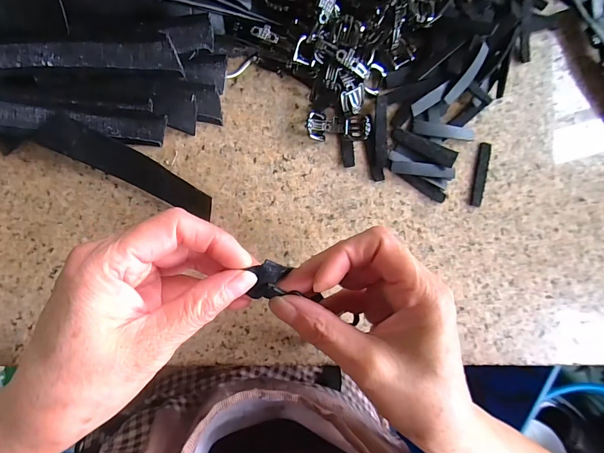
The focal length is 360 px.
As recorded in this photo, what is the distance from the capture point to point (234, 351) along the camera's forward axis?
249 millimetres

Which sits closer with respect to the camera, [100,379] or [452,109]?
[100,379]

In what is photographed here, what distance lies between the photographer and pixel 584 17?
0.932 feet

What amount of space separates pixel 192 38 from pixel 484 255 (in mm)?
252

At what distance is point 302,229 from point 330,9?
0.466ft

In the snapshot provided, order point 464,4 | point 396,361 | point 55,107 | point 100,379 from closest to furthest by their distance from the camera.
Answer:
point 100,379
point 396,361
point 55,107
point 464,4

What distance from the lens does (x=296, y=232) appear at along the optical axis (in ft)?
0.84

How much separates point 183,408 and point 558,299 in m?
0.30

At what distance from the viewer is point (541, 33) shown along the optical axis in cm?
28.5

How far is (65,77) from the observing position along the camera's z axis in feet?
0.69

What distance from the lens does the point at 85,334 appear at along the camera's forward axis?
0.439ft

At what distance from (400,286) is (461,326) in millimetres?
139

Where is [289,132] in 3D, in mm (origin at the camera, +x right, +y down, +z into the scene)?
(-10, -66, 253)

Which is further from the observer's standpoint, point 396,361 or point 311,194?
point 311,194

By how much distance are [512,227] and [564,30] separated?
0.508 feet

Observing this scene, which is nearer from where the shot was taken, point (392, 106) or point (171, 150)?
point (171, 150)

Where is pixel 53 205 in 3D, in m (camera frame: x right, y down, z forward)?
(-0.166, -0.014, 0.224)

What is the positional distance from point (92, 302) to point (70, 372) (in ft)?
0.09

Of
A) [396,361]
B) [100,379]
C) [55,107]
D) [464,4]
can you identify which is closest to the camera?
[100,379]

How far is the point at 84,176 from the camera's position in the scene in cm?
22.7

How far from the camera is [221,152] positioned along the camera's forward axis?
0.24 metres

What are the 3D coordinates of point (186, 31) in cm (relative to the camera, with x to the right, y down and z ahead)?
(-7.0, -11.8, 21.0)

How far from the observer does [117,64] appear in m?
0.21
